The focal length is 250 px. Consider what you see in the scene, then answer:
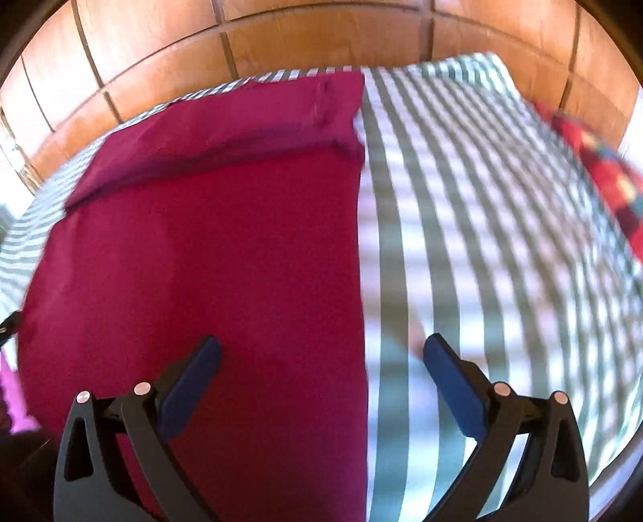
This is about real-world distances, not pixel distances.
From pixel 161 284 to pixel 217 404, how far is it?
0.087 m

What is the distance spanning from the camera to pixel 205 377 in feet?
0.311

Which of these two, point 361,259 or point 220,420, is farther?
point 361,259

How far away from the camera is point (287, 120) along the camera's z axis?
181mm

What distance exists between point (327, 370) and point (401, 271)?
0.065 m

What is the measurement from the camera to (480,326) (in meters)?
0.111

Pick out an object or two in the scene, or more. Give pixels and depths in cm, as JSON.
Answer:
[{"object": "green-and-white bedspread", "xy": [482, 240], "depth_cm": 13.7}]

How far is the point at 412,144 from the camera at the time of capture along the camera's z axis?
190mm

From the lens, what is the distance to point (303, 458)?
0.089 m

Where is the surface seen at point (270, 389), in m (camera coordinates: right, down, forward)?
(-0.024, 0.054, 0.106)

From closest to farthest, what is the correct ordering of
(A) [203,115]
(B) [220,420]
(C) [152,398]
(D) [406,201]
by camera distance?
(C) [152,398], (B) [220,420], (D) [406,201], (A) [203,115]

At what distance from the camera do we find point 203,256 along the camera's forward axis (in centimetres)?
14.7

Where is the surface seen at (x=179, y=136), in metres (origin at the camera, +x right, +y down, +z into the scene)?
(-0.139, -0.136, 0.188)

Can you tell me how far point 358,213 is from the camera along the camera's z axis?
15.4 centimetres

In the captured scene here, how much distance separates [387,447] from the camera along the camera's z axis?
89 mm

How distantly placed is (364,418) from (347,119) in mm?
220

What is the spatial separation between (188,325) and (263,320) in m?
0.046

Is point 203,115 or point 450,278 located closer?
point 450,278
